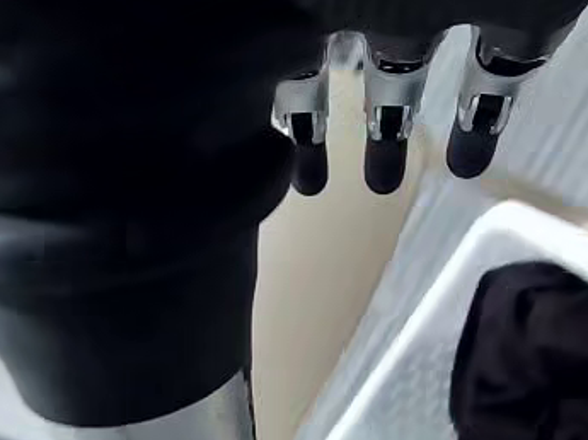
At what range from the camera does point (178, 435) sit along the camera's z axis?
2.39 inches

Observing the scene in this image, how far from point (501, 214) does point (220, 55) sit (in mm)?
302

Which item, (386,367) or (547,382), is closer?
(547,382)

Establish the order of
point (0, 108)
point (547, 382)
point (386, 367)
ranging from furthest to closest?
1. point (386, 367)
2. point (547, 382)
3. point (0, 108)

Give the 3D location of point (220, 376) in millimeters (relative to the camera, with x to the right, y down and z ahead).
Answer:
(-9, 19, 62)

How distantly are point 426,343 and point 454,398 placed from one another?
0.04 metres

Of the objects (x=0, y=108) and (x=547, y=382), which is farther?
(x=547, y=382)

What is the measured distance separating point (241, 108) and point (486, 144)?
134mm

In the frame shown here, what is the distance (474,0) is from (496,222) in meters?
0.27

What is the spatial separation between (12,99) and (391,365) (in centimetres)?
33.5

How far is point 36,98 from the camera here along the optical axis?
0.151 feet

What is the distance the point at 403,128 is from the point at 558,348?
0.20m

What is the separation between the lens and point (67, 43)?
0.04 m

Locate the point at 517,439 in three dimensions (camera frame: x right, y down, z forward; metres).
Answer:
(0.143, 0.139, 0.301)

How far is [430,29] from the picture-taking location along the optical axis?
2.99 inches

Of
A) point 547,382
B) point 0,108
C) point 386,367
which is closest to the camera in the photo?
point 0,108

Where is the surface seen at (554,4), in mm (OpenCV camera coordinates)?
(37, -30, 76)

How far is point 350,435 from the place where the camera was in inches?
14.12

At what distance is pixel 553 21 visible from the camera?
0.264 ft

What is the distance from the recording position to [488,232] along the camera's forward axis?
1.060 feet

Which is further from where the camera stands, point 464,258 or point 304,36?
point 464,258

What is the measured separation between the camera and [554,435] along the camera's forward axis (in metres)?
0.29

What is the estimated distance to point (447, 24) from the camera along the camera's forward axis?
7.7 centimetres
